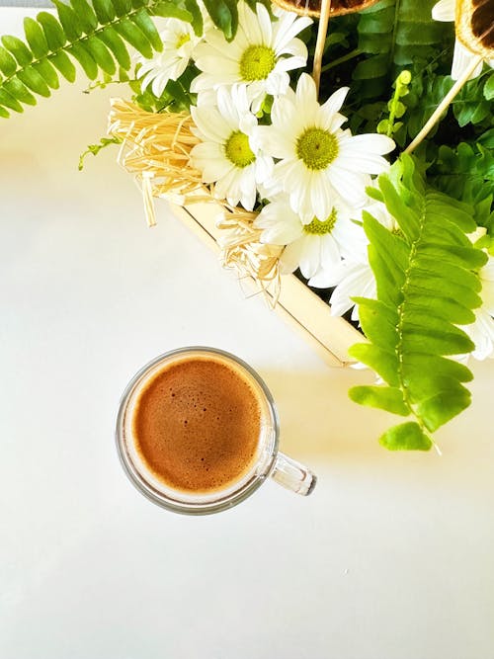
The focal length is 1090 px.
The white daisy flower at pixel x=319, y=152 is approximately 4.7 centimetres in width.
The width across the glass coffee mug works out to 9.7 centimetres.
The width of the glass rim is 7.3 centimetres.
Ranking the white daisy flower at pixel x=319, y=152 and the glass rim by depth, the farther comes out as the glass rim.
The green fern frond at pixel x=419, y=307 sits 35.4 centimetres from the camera.
